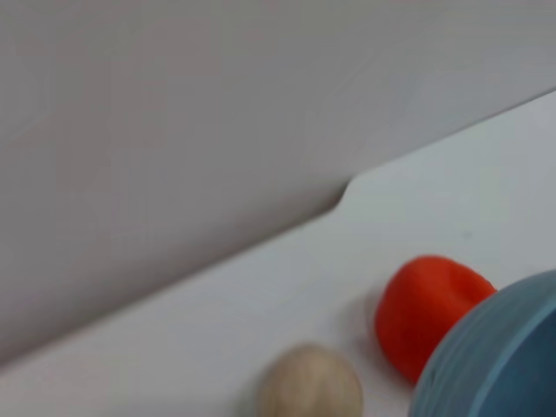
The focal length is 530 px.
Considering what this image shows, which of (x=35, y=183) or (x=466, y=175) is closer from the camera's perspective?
(x=35, y=183)

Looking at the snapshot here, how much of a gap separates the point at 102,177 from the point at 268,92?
11.5cm

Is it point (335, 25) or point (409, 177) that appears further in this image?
point (409, 177)

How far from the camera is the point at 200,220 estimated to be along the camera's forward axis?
15.19 inches

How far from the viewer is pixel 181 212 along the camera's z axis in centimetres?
36.7

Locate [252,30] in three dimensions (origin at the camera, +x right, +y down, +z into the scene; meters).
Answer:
(-0.011, -0.100, 0.296)

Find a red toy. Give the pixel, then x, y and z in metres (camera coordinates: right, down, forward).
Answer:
[427,313], at (0.092, 0.060, 0.314)

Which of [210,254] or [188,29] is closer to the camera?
[188,29]

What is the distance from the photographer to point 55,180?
0.29 metres

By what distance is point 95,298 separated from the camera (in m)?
0.37

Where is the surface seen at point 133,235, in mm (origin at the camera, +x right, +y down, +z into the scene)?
(-93, 17, 355)

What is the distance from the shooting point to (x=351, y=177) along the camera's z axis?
0.48 meters

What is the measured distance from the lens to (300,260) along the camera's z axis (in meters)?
0.41

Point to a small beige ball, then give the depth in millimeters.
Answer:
(311, 387), 283 millimeters

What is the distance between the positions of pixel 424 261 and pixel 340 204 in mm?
125

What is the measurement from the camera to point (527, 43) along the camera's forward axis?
0.48 metres

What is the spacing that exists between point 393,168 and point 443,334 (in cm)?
21.7

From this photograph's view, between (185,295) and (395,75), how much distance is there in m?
0.23

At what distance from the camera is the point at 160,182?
33.5cm
